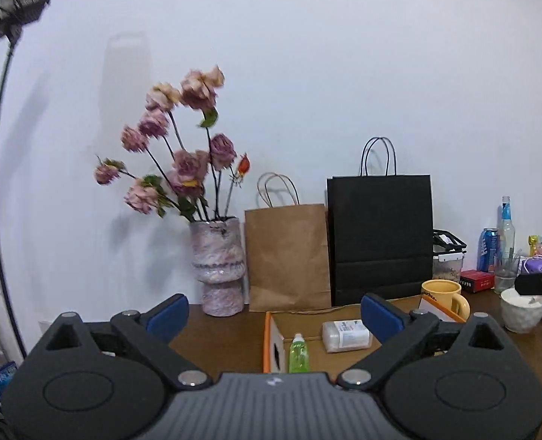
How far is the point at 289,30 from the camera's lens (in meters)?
0.698

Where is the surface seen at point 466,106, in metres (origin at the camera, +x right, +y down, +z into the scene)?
(0.613, -0.364, 0.668)

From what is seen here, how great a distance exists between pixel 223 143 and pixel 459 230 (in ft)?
2.324

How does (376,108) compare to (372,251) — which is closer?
(372,251)

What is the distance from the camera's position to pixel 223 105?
0.733m

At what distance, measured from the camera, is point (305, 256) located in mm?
674

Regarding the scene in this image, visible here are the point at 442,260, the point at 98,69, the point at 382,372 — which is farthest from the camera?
the point at 98,69

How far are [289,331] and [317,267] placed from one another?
19.9 cm

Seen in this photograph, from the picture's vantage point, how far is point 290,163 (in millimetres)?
732

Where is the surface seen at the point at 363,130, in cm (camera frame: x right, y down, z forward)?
(25.0, -24.5, 70.8)

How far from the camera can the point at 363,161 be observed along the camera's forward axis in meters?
0.714

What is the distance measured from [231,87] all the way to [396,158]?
1.648 ft

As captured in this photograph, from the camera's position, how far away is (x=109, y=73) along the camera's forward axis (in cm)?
75.2

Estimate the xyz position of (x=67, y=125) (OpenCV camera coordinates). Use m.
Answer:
(-0.742, -0.351, 0.779)

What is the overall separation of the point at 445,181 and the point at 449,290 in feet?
1.097

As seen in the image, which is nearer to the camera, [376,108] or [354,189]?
[354,189]

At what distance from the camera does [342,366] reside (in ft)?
1.353

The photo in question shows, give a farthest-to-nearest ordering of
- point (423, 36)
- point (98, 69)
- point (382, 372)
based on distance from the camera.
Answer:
point (98, 69), point (423, 36), point (382, 372)

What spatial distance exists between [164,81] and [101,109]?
0.252m

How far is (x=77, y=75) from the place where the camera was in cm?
76.1

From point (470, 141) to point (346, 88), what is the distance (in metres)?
0.424

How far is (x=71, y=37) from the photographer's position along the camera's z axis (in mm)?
750
